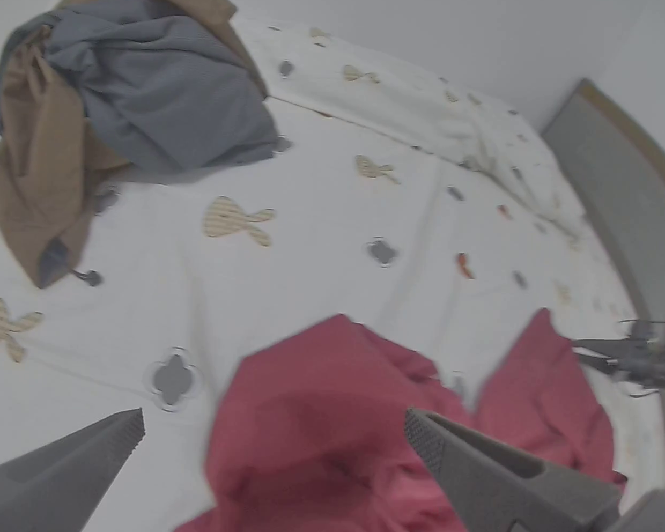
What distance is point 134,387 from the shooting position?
16.6 centimetres

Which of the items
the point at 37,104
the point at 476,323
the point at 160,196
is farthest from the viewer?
the point at 476,323

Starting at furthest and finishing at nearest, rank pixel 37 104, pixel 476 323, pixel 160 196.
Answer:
pixel 476 323, pixel 160 196, pixel 37 104

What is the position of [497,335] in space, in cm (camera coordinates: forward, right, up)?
(34.9, 22.3, -8.8)

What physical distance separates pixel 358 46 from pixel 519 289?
84.9 cm

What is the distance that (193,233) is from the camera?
0.871ft

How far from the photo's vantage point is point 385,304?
30.3 centimetres

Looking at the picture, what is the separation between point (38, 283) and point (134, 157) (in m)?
0.160

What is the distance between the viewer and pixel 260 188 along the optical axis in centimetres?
33.9

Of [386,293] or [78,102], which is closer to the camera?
[78,102]

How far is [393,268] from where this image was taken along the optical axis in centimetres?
33.9

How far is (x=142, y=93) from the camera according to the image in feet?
0.636

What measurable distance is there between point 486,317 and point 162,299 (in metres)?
0.387

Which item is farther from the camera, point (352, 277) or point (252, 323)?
point (352, 277)

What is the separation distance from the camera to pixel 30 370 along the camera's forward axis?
0.131m

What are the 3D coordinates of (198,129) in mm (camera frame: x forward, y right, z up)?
(266, -141, 154)

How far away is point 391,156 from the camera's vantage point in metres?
0.512

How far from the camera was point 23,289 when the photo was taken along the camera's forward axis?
15.7cm

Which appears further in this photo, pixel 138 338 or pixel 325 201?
pixel 325 201

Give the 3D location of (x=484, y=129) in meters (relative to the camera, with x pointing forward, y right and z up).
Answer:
(0.591, 0.361, 0.310)

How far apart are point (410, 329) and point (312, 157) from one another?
11.28 inches

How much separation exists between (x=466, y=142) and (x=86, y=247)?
71.5 cm

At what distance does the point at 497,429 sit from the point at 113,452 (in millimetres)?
346
